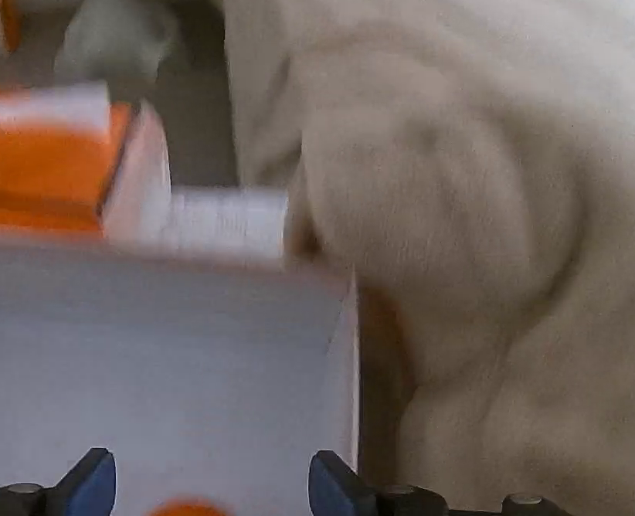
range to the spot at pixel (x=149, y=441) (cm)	23
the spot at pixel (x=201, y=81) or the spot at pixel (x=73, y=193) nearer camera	spot at pixel (x=73, y=193)
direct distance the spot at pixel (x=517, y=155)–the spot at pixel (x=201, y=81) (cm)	120
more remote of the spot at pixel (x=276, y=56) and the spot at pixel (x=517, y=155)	spot at pixel (x=276, y=56)
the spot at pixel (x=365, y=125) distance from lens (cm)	20
